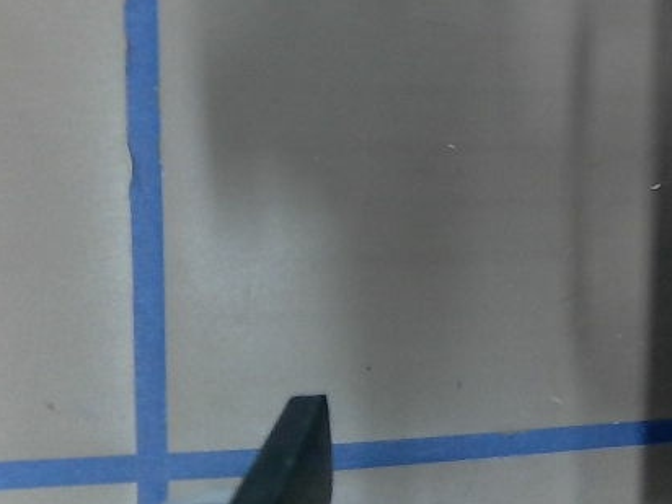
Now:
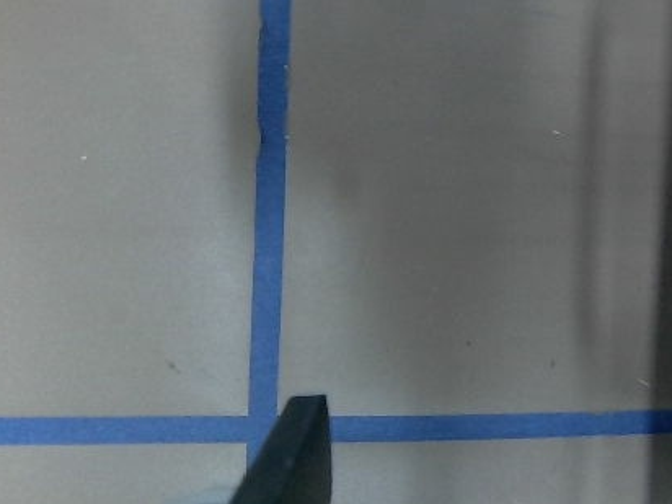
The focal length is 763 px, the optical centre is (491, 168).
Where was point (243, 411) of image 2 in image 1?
[131, 450]
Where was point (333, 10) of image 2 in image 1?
[204, 27]
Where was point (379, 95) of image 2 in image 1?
[259, 114]
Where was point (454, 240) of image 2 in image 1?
[347, 262]
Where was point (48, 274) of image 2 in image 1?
out of view
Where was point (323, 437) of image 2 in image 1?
on the gripper
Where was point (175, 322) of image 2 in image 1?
[51, 360]
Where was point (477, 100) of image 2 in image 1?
[364, 115]
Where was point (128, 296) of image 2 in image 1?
out of view
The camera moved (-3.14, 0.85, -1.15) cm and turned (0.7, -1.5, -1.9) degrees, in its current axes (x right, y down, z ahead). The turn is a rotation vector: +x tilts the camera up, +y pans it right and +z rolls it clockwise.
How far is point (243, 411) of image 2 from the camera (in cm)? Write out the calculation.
Same point in image 1: (131, 450)
Lens distortion: small
Without the rotation = (131, 450) rotated by (-0.7, 1.5, 1.9) degrees = (144, 445)
Shift in x = 144 - 243 = -99 px
Pixels from centre = 144 - 491 = -347 px
Depth = (focal length * move right - pixels from centre * move ahead) / shift = (763 * (-3.14) - (-347) * (-1.15)) / (-99) = (-2395.82 - 399.05) / (-99) = -2794.87 / (-99) = 28.2 cm
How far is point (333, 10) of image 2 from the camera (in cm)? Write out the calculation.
Same point in image 1: (204, 27)
Lens distortion: small
Without the rotation = (204, 27) rotated by (-0.7, 1.5, 1.9) degrees = (232, 29)
Shift in x = 232 - 333 = -101 px
Pixels from centre = 232 - 491 = -259 px
Depth = (focal length * move right - pixels from centre * move ahead) / shift = (763 * (-3.14) - (-259) * (-1.15)) / (-101) = (-2395.82 - 297.85) / (-101) = -2693.67 / (-101) = 26.7 cm
